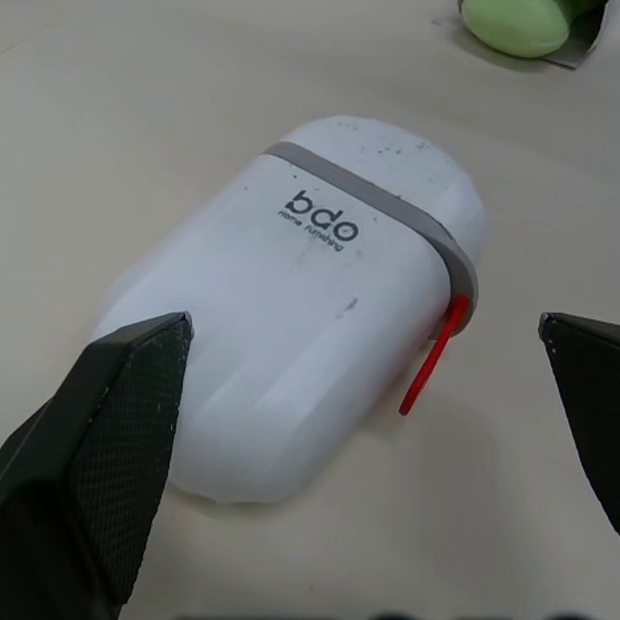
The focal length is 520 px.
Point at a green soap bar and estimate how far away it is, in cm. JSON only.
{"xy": [521, 20], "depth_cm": 22.0}
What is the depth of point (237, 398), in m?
0.096
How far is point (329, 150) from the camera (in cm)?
13.6
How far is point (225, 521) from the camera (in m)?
0.107
